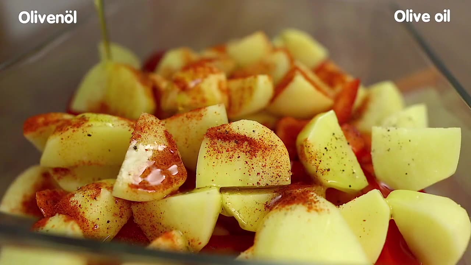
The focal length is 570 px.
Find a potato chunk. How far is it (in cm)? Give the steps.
Location: (242, 156)
Opposite edges: (198, 156), (289, 157)
Size in the image = √((289 − 198)² + (157 − 156)²) = 91 px
Actual size ≈ 3.4 cm
Depth = focal length × actual size ÷ size in the image = 570 × 3.4 ÷ 91 = 21.3 cm
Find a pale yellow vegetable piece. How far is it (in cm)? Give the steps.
Location: (307, 233)
Opposite edges: (262, 225), (361, 244)
Size in the image = √((361 − 262)² + (244 − 225)²) = 101 px
Actual size ≈ 3.4 cm
Depth = focal length × actual size ÷ size in the image = 570 × 3.4 ÷ 101 = 19.2 cm
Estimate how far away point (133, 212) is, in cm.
21.4
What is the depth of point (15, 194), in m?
0.25
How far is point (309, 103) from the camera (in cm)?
27.4
